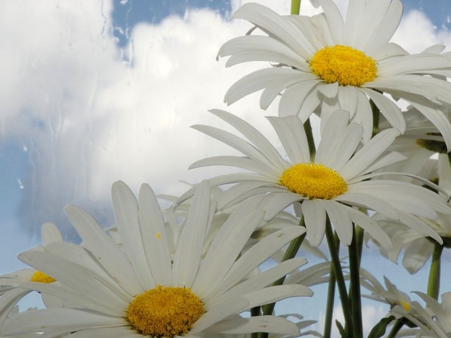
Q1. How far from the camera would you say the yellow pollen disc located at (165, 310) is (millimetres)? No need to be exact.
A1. 345 millimeters.

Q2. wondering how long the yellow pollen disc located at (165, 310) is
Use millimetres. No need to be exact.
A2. 24 millimeters.

